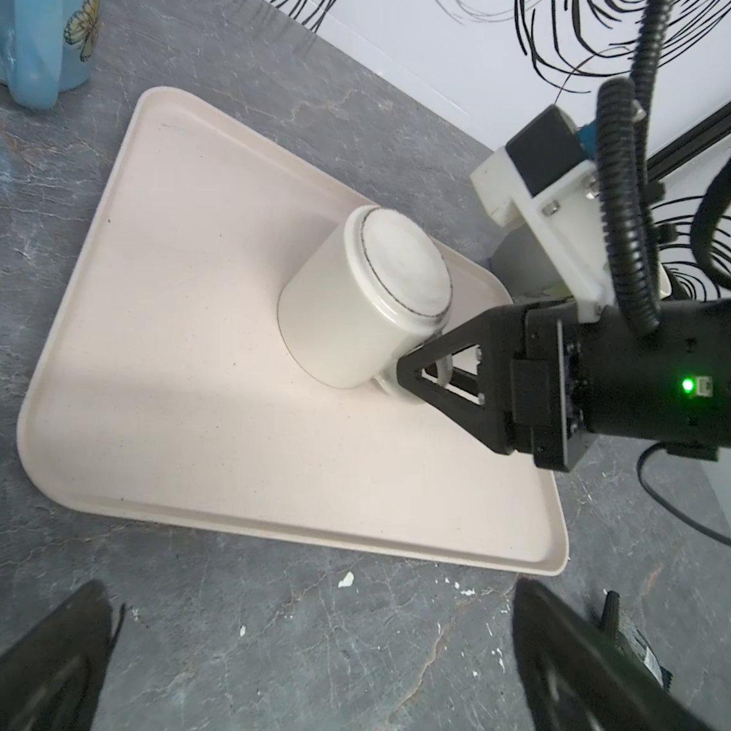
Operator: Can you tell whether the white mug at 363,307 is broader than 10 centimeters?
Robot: nope
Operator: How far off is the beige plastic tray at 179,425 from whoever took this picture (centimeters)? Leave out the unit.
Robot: 22.1
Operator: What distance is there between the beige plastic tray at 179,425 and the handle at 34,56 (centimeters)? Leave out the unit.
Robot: 17.0
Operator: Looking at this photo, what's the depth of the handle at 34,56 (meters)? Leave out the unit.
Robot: 0.191
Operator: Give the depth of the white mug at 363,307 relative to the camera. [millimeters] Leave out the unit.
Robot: 234
